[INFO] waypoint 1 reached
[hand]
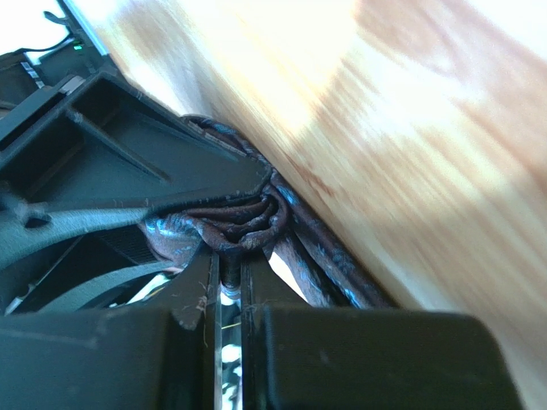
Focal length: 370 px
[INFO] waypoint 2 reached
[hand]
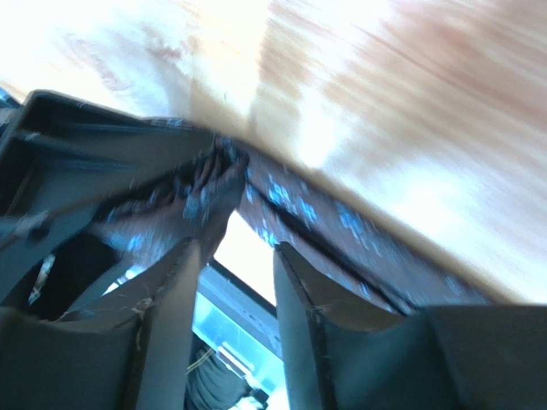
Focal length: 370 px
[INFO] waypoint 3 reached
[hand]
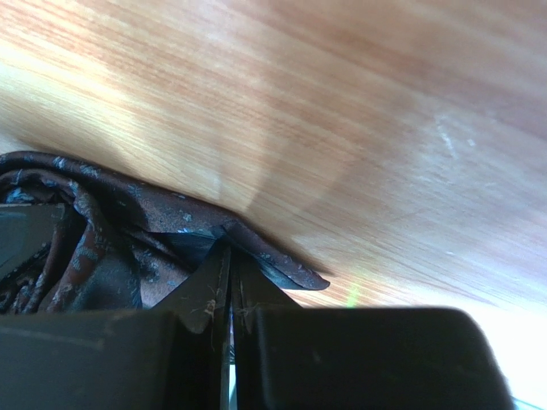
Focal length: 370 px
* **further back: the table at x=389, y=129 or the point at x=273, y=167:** The point at x=273, y=167.
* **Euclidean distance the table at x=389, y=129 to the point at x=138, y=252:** 4.0 inches.
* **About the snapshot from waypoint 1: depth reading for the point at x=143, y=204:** 4.9 inches.
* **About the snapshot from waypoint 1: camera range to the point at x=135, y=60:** 10.2 inches.
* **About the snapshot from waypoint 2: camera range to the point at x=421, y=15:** 3.4 inches.
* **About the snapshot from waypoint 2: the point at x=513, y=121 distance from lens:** 3.5 inches.
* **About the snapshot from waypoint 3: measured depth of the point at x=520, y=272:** 3.5 inches.
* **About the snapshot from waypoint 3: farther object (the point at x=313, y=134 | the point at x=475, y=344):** The point at x=313, y=134.
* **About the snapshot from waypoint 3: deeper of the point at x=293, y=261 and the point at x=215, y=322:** The point at x=293, y=261.
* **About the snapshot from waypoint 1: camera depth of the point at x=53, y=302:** 6.1 inches.
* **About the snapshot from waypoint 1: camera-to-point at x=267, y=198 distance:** 5.2 inches.
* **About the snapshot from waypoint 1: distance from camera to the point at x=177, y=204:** 4.9 inches.
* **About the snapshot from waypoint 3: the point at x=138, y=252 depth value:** 5.0 inches.
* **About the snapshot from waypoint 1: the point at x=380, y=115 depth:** 2.7 inches.
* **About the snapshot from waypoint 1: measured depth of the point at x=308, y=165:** 4.3 inches.
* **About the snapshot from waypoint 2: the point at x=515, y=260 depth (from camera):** 4.7 inches.
